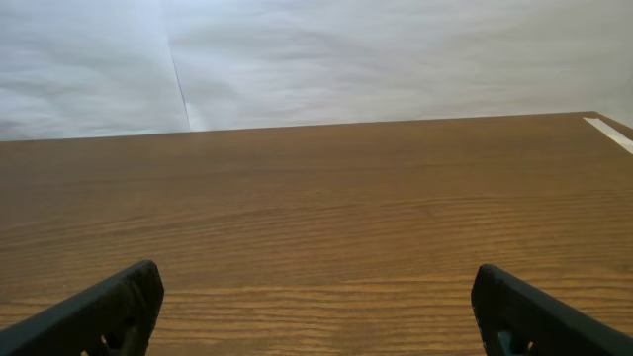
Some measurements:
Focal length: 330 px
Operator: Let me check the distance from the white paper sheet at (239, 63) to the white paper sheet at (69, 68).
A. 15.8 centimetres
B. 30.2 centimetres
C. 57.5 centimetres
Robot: B
